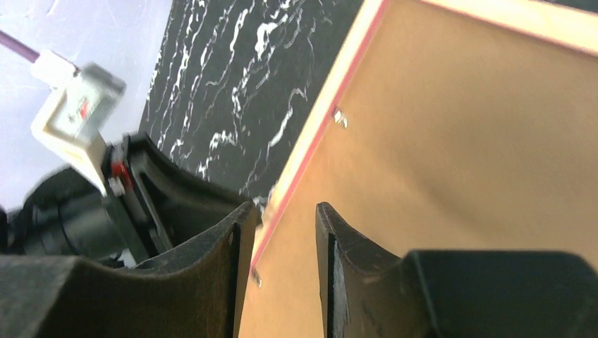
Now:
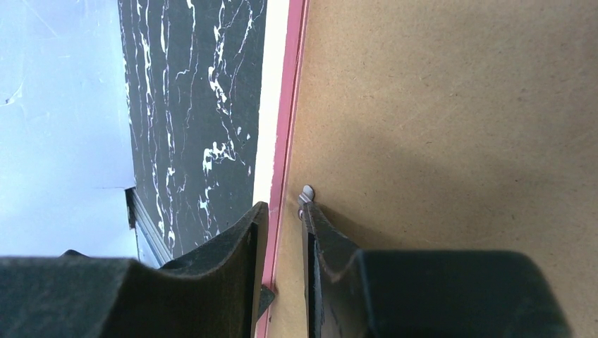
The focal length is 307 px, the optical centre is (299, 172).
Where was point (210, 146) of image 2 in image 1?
[220, 132]
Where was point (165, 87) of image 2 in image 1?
[194, 87]
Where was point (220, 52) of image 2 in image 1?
[244, 83]
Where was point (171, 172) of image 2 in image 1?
[179, 143]
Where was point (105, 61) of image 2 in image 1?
[143, 50]
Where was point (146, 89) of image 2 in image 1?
[175, 81]
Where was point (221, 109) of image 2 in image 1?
[235, 114]
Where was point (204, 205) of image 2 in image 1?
[202, 170]
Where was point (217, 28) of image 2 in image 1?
[246, 70]
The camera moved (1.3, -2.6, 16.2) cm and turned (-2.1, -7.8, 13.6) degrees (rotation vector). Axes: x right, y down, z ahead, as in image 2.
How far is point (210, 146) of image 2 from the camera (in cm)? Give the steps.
Match in image 1: (220, 132)
Lens distortion: small
Without the rotation = (220, 132) rotated by (2.1, 7.8, -13.6) degrees = (254, 136)
Disparity in x = 254 - 210 = 44 px
Pixels from centre = 254 - 299 = -45 px
Depth = (focal length * move right - pixels from centre * move ahead) / disparity = (307 * 1.3 - (-45) * 16.2) / 44 = (399.1 - (-729)) / 44 = 1128.1 / 44 = 25.6 cm
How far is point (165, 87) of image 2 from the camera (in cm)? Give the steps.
Match in image 1: (194, 87)
Lens distortion: small
Without the rotation = (194, 87) rotated by (2.1, 7.8, -13.6) degrees = (220, 100)
Disparity in x = 220 - 165 = 55 px
Pixels from centre = 220 - 299 = -79 px
Depth = (focal length * move right - pixels from centre * move ahead) / disparity = (307 * 1.3 - (-79) * 16.2) / 55 = (399.1 - (-1279.8)) / 55 = 1678.9 / 55 = 30.5 cm
